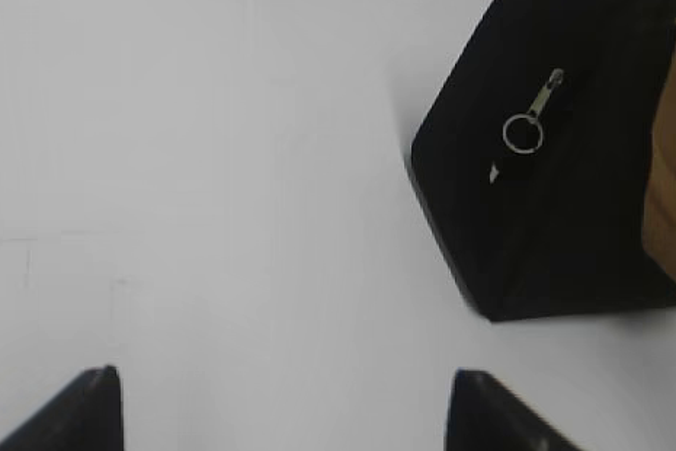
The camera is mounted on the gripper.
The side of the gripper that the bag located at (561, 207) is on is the right.
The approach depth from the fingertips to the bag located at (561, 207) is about 0.24 m.
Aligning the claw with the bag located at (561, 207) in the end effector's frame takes 0.14 m right and 0.04 m down.
